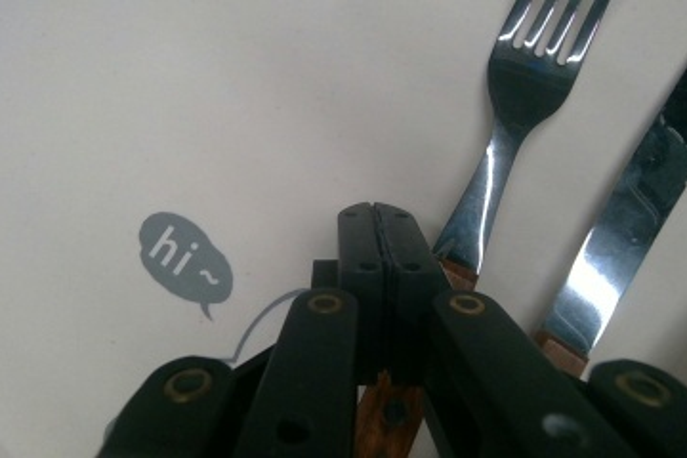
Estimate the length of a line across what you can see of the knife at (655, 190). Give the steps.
True size ≈ 1.5 cm
Edges: (622, 172), (675, 202)
Size in pixels = √((675 − 622)² + (202 − 172)²) = 61 px
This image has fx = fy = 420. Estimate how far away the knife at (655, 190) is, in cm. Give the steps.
Depth = focal length × true size ÷ size in pixels = 420 × 1.5 ÷ 61 = 10.3 cm
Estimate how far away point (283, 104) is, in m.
0.119
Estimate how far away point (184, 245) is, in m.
0.115
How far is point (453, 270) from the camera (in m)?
0.105
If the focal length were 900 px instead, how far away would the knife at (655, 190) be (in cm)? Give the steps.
Depth = focal length × true size ÷ size in pixels = 900 × 1.5 ÷ 61 = 22.1 cm
